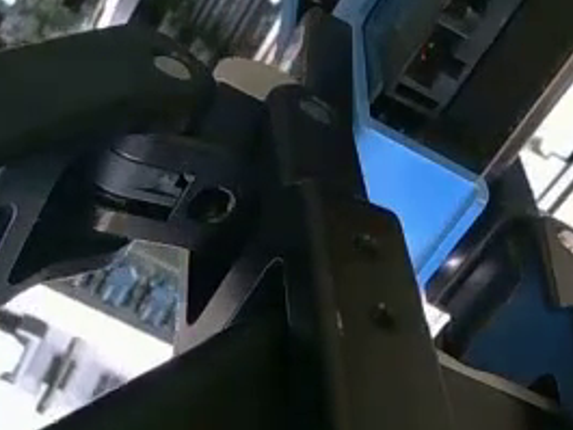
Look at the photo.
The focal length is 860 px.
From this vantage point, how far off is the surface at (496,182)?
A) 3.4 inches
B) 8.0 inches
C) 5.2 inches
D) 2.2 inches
C)
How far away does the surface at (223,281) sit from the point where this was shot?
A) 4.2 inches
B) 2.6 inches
A)
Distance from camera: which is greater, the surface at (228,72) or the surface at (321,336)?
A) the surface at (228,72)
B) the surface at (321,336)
A)
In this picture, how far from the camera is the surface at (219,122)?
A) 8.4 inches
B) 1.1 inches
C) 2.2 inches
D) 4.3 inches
D)
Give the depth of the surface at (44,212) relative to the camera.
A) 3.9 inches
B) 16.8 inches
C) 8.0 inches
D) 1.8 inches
A)
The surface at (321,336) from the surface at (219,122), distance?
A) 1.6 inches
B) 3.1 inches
A)
